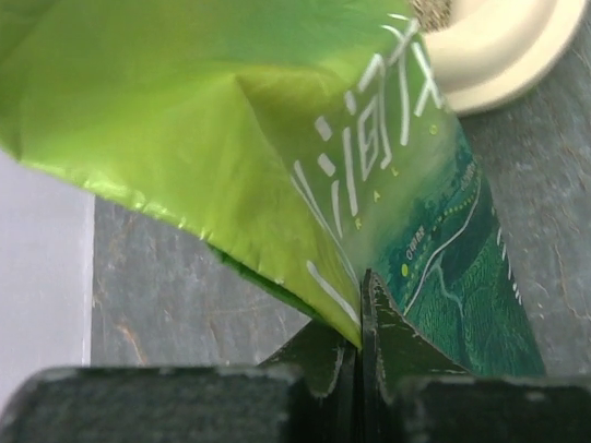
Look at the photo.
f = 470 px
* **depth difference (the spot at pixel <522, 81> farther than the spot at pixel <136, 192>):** 153 mm
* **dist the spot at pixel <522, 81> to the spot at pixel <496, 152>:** 91 mm
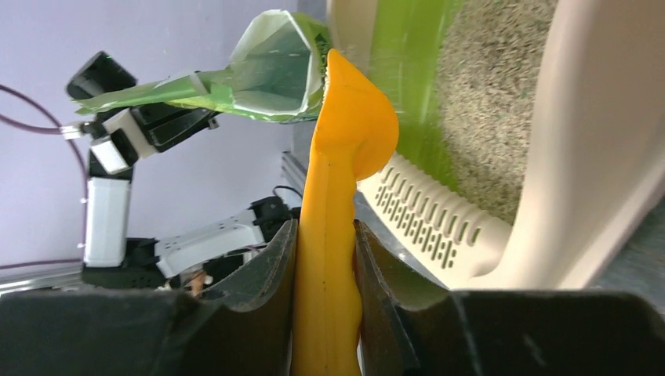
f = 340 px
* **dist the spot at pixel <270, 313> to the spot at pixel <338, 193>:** 73 mm
